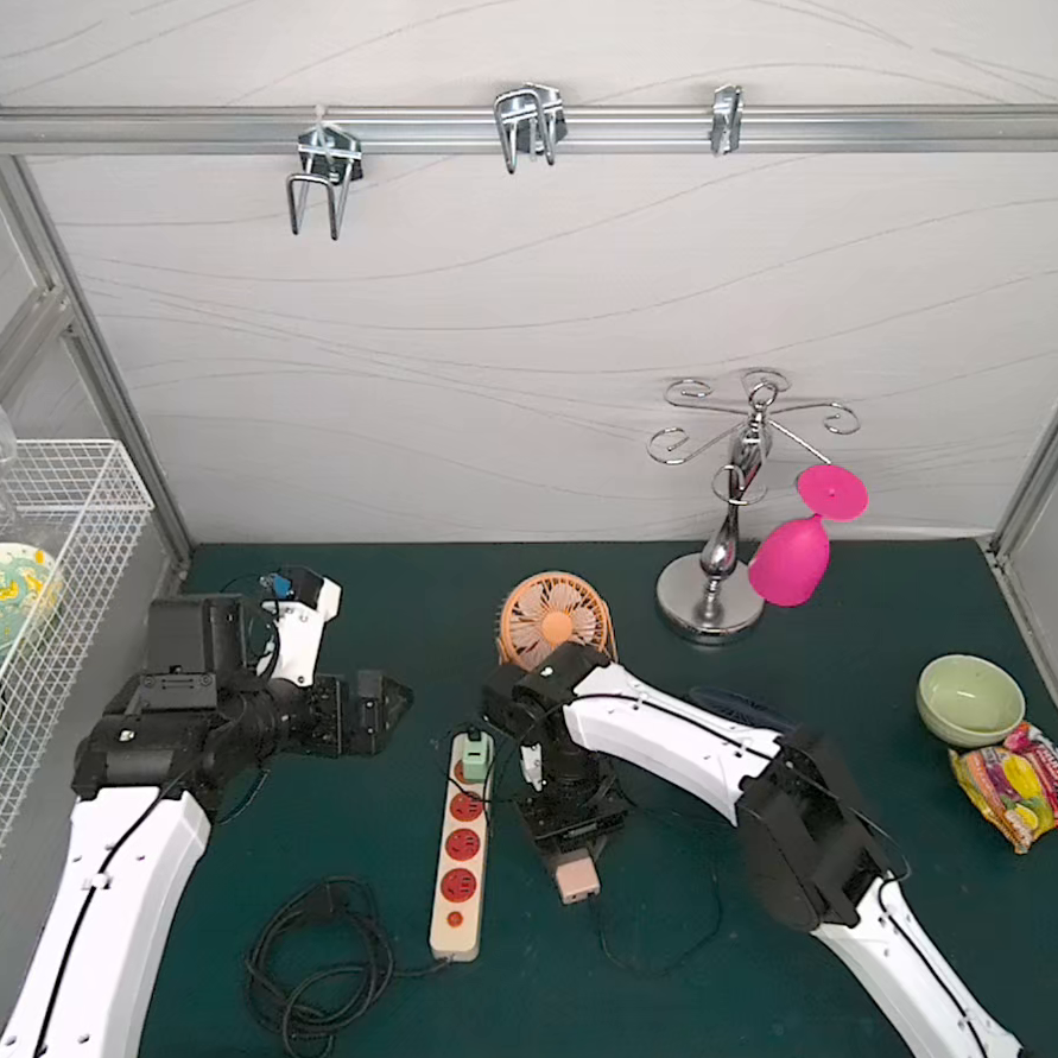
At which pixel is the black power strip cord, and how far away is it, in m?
(349, 964), 0.840 m
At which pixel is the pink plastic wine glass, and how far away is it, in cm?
(790, 562), 99.9 cm
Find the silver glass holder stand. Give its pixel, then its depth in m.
(709, 597), 1.162 m
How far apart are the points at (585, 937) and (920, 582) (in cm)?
69.0
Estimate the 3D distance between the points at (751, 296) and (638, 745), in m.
0.578
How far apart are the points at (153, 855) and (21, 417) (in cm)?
65.1
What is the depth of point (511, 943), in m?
0.882
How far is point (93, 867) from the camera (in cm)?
46.5
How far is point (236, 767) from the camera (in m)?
0.568
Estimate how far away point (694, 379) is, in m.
1.013
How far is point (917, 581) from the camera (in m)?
1.214
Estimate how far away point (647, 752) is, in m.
0.675
